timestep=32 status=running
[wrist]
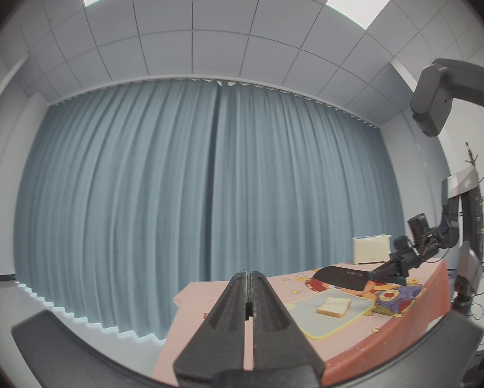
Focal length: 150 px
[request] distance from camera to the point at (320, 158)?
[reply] I'd say 1.59 m.
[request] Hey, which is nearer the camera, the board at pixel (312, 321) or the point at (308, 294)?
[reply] Closer: the board at pixel (312, 321)
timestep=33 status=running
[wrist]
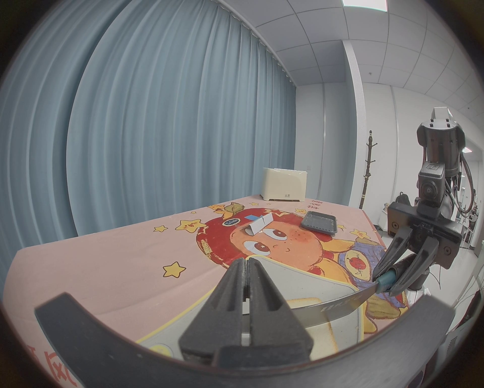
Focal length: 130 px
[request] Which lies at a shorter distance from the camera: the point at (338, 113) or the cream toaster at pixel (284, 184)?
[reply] The cream toaster at pixel (284, 184) is in front.
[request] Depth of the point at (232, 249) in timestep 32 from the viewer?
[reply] It's roughly 1.16 m from the lens.
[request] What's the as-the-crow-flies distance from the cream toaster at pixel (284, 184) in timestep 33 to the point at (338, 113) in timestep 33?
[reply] Estimated: 2.71 m.
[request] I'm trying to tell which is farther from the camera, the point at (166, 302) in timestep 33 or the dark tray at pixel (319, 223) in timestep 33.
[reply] The farther one is the dark tray at pixel (319, 223) in timestep 33.
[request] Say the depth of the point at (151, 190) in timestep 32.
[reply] 1.16 m or so.
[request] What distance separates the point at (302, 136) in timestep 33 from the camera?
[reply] Roughly 2.55 m.
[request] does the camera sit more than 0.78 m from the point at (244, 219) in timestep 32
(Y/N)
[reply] Y
